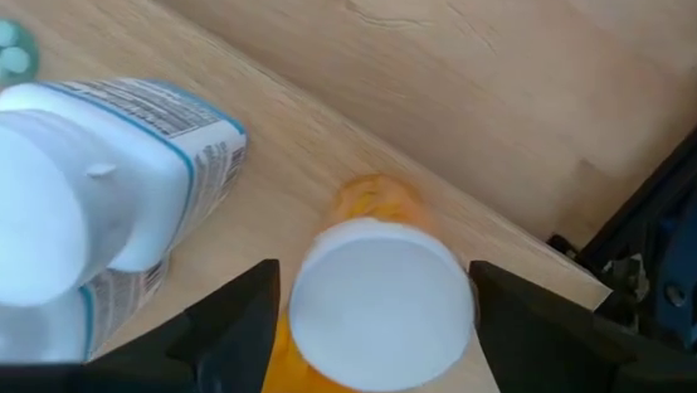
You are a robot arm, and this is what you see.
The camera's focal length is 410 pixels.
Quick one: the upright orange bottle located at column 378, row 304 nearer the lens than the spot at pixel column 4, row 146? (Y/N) N
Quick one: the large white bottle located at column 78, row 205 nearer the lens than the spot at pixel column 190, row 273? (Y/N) Y
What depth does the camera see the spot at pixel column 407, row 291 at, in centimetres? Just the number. 9.5
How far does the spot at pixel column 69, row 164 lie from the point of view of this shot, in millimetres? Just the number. 79
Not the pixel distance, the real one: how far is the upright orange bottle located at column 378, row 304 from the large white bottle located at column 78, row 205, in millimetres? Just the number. 67
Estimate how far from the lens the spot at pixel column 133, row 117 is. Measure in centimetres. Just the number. 10.7
